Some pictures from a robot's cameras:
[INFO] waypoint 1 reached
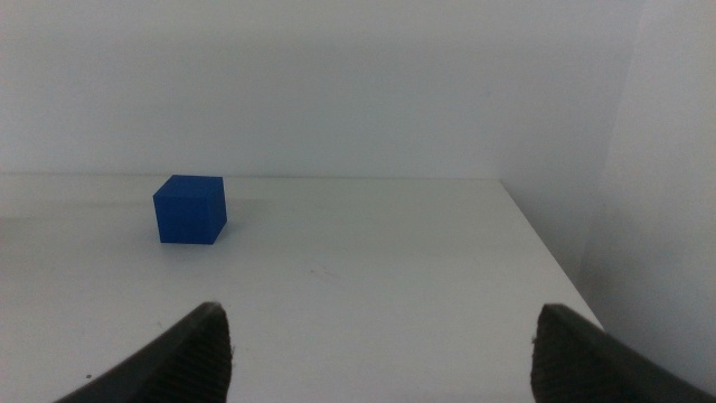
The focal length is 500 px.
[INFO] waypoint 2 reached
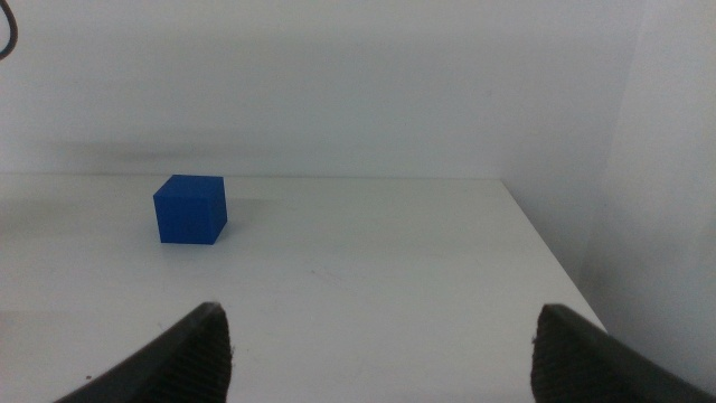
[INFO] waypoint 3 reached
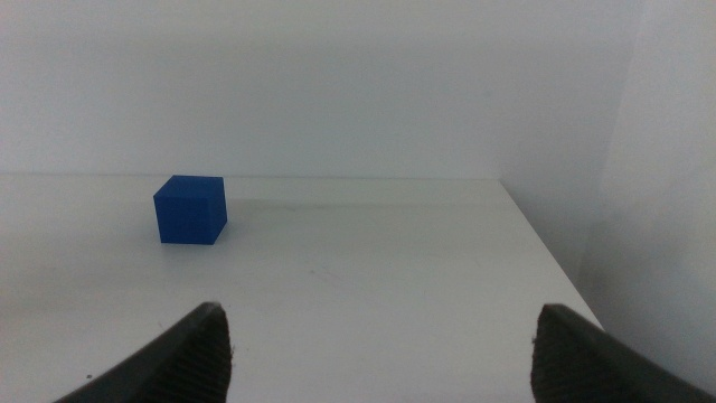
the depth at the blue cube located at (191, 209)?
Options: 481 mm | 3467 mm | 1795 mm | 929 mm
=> 481 mm
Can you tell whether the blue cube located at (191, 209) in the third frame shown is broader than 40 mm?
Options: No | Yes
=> Yes
